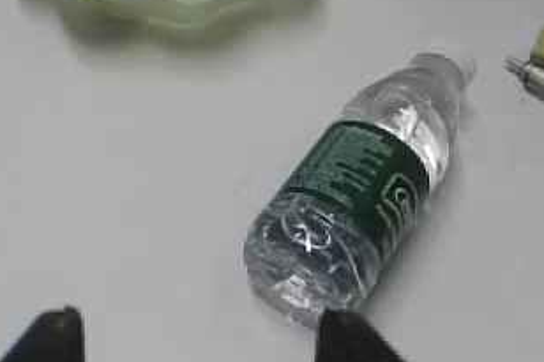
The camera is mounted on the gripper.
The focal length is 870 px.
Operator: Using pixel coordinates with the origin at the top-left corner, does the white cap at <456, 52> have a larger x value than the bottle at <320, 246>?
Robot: yes
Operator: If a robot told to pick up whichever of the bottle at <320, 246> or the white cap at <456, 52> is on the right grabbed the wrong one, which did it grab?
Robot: the bottle
